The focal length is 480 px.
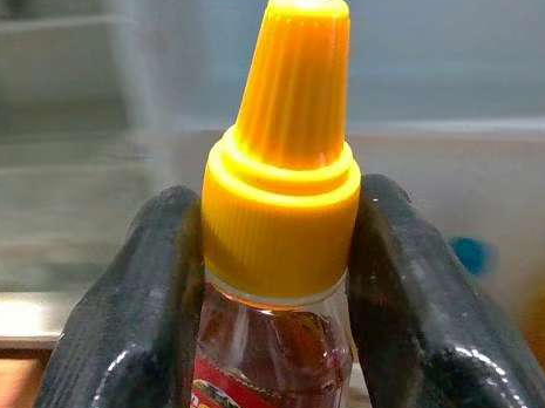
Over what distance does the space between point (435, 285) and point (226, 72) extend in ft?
0.967

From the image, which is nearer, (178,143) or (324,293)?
(324,293)

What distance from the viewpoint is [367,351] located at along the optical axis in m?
0.087

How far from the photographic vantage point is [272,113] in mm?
71

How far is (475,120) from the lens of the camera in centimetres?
27.3

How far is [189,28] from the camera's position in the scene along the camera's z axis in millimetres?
295

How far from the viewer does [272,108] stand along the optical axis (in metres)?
0.071

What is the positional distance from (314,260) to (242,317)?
0.060ft

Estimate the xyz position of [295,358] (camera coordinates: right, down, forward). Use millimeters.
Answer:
(4, 29, 90)

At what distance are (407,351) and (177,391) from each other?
0.103ft

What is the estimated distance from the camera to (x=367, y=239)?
0.083 metres

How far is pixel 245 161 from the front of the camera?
7.5cm

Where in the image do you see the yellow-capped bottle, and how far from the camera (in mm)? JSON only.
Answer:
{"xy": [276, 240], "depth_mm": 77}

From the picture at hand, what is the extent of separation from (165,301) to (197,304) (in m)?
0.018

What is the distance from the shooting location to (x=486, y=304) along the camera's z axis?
0.213 ft

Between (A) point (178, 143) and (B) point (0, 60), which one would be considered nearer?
(A) point (178, 143)

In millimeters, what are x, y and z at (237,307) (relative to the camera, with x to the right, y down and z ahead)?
(-7, 19, 87)

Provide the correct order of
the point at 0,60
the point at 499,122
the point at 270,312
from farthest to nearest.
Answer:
the point at 0,60
the point at 499,122
the point at 270,312
